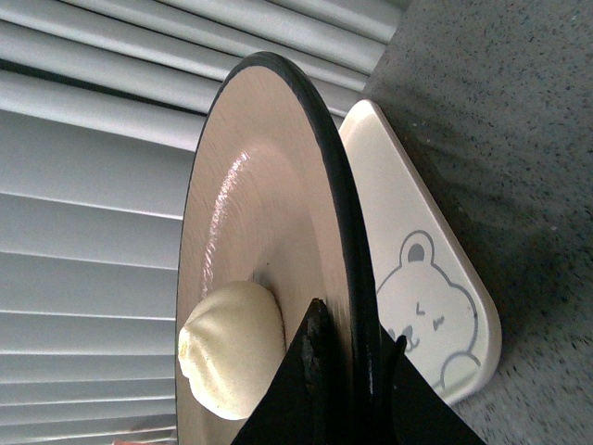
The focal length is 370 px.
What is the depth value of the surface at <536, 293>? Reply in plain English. Depth: 6.6 in.
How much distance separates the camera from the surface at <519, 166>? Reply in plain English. The camera is 7.3 in from the surface at <519, 166>.
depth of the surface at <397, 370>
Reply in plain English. 2.8 in.
